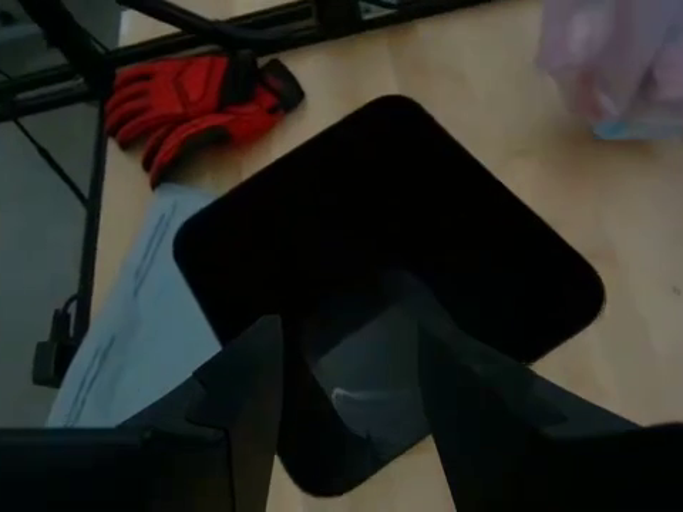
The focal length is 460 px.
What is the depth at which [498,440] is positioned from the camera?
0.069m

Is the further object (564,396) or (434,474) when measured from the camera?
(434,474)

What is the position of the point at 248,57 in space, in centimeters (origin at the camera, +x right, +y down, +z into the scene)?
(-12.9, -27.2, 62.4)

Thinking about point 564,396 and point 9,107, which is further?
point 9,107

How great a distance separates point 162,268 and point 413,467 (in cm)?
36.9

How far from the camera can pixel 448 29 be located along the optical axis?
2.457 ft

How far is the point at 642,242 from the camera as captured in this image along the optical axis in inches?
21.15

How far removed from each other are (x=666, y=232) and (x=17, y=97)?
3.016ft

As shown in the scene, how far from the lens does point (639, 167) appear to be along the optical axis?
58.5 centimetres

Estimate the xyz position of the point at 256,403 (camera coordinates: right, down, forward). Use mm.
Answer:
(-14, 24, 74)

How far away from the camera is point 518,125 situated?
638 millimetres

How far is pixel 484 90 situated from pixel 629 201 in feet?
0.801

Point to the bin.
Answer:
(390, 242)

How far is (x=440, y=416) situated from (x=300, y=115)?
0.615 meters

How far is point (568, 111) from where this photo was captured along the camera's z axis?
2.097ft

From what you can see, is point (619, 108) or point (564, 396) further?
point (619, 108)

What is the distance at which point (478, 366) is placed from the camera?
0.079 meters

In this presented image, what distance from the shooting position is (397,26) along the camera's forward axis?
2.494ft
